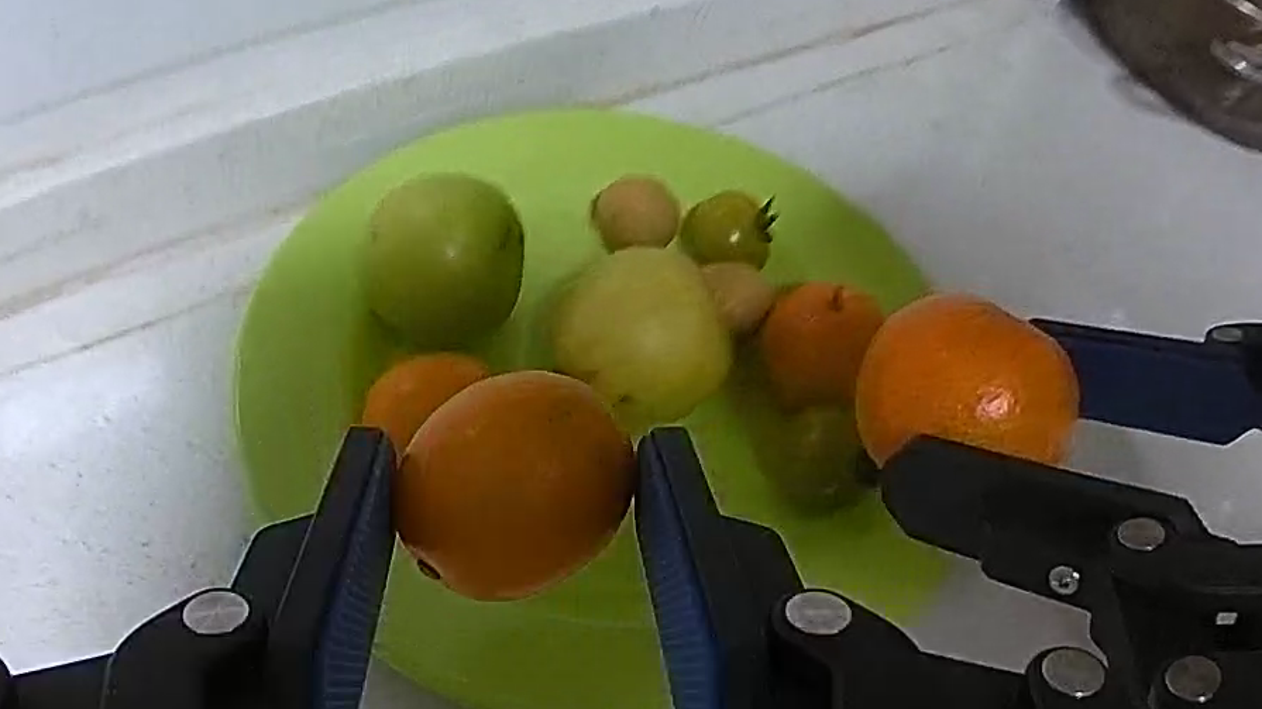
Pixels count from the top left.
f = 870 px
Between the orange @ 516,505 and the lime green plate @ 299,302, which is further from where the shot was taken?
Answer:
lime green plate
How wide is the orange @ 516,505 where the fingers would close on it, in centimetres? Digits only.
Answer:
3.3
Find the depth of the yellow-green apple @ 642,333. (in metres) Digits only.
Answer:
0.220
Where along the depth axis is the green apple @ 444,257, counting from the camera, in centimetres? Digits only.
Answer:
23.7
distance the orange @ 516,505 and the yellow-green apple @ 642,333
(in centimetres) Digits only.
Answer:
11.8
